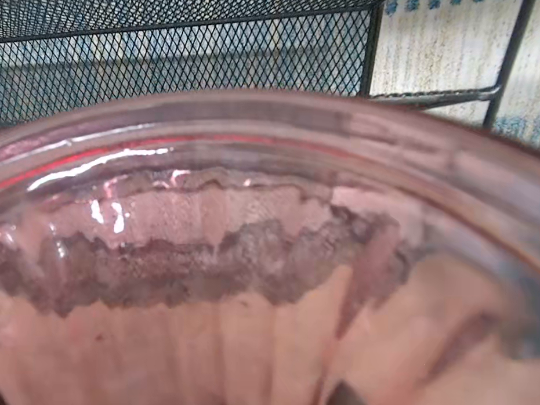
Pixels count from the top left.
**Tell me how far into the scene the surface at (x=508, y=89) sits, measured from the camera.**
About 360 mm.

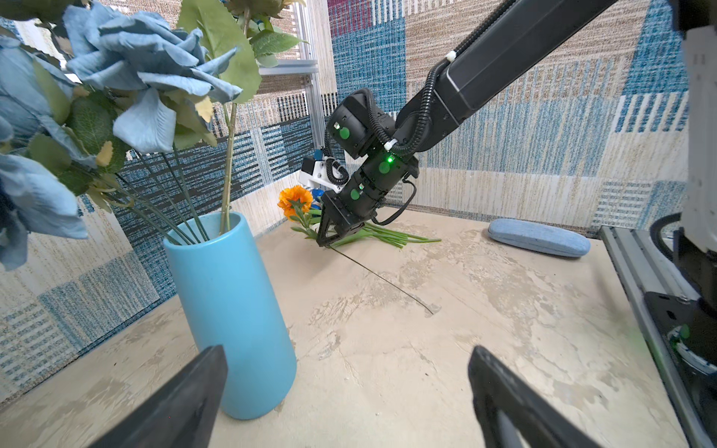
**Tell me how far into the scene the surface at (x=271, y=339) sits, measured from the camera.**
About 277 mm.

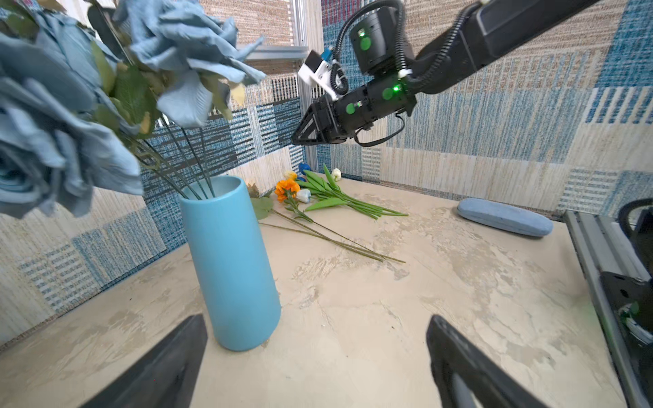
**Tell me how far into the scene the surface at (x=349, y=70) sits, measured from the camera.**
About 704 mm.

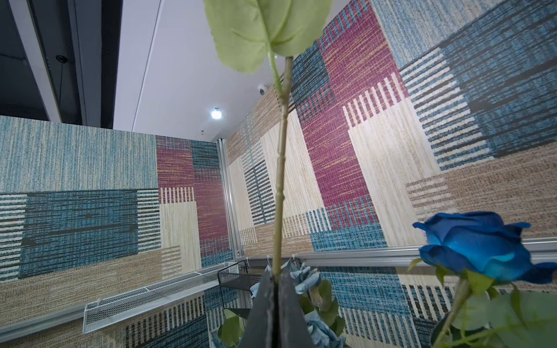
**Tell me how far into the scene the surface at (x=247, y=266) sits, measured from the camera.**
About 791 mm.

